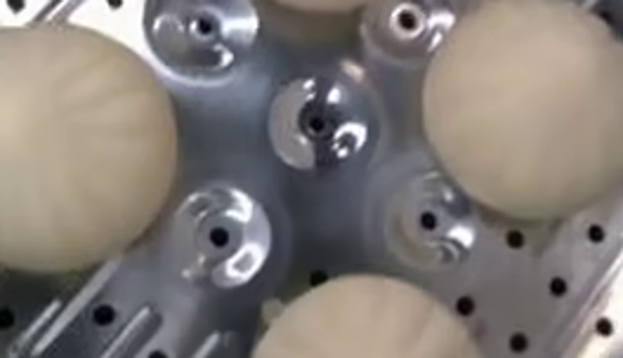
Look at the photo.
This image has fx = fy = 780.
Please compute the straight-line distance between the surface at (x=133, y=305) and the surface at (x=553, y=123). (Unit: mm) -> 141
Range to the surface at (x=109, y=255)? (Unit: mm) -> 233
Is the gap between the camera and the surface at (x=418, y=93) smaller than 200 millimetres? -> No
Give me the depth of the surface at (x=133, y=305). (Unit: mm) -> 251
How much distance separates the camera from the surface at (x=126, y=154)? (Unit: mm) -> 219
